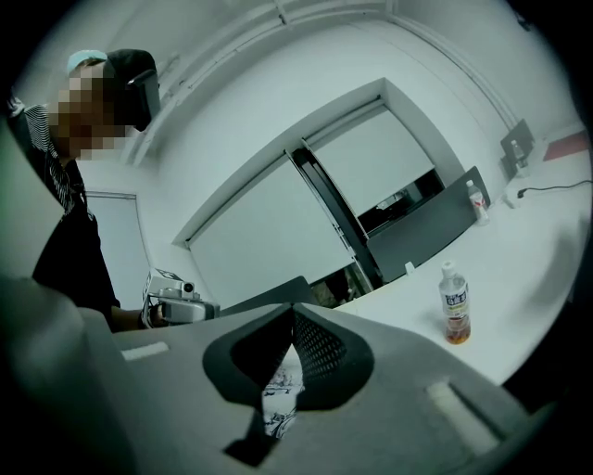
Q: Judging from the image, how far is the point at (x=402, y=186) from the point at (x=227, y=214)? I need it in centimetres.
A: ~125.9 cm
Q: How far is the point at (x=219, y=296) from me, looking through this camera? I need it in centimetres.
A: ~113.2 cm
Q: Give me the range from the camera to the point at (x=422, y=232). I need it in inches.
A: ~20.0 in
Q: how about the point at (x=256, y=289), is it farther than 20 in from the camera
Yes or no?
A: yes
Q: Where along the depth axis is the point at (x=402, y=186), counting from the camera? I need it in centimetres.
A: ~73.0 cm
